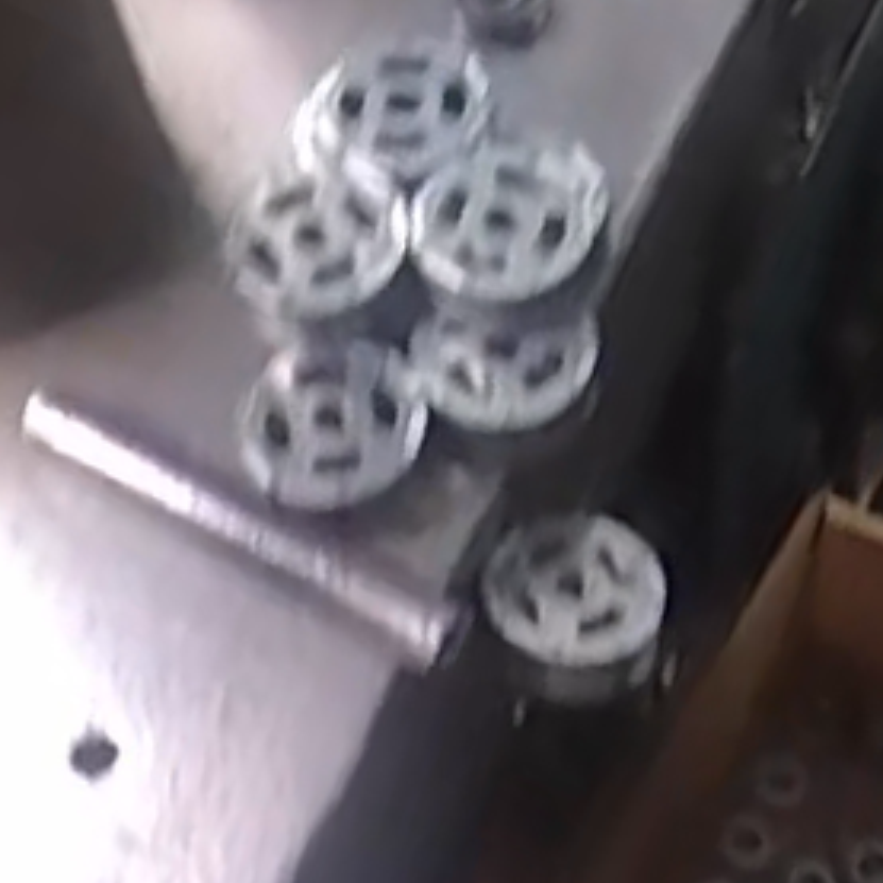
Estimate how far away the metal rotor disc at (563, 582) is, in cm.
52.7
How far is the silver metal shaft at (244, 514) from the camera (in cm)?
50.0
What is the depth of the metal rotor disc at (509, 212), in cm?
51.9
